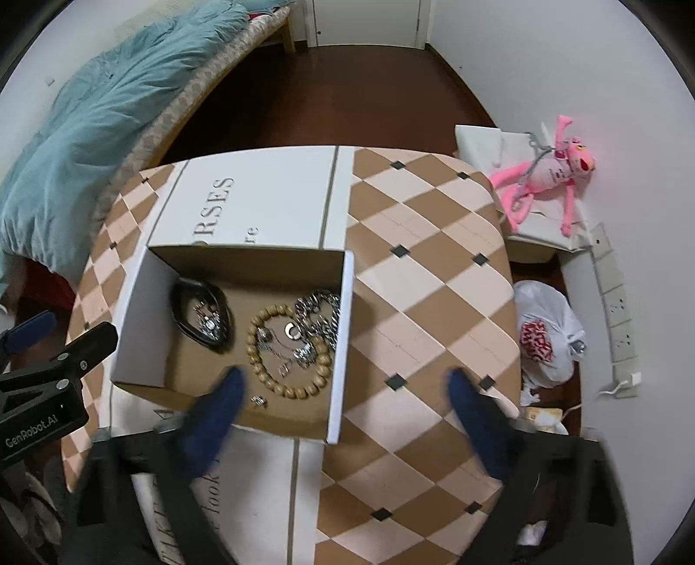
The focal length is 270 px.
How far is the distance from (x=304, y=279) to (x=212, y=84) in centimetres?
84.3

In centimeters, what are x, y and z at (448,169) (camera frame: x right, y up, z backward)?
(12.7, 15.6, -28.8)

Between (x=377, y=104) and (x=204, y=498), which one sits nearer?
(x=204, y=498)

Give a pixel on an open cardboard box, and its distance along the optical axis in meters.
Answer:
(143, 313), 0.181 meters

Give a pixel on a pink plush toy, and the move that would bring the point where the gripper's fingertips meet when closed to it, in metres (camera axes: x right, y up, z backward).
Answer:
(547, 174), offset (0.538, 0.357, -0.376)

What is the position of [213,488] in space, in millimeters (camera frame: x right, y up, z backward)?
(-119, -175, -174)

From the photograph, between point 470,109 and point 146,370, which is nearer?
point 146,370

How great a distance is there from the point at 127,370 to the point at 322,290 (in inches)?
7.26

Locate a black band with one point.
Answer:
(185, 315)

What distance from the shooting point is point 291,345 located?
0.220 meters

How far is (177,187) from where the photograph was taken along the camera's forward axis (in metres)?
0.296

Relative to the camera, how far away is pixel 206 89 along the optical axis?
1.785 ft

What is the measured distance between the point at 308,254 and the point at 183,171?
28.9cm

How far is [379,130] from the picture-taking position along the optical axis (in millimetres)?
965

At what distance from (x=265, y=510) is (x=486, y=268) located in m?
0.308

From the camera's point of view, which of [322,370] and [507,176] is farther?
[507,176]

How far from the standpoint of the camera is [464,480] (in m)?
0.173

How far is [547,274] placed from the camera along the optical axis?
657 millimetres

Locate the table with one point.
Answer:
(417, 270)

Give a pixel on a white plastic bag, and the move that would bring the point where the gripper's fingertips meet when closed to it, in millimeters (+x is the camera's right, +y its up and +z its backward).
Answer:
(543, 335), offset (434, -51, -335)

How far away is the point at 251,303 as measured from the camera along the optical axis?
0.763 ft

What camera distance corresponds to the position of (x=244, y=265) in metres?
0.199

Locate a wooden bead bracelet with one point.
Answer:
(256, 352)
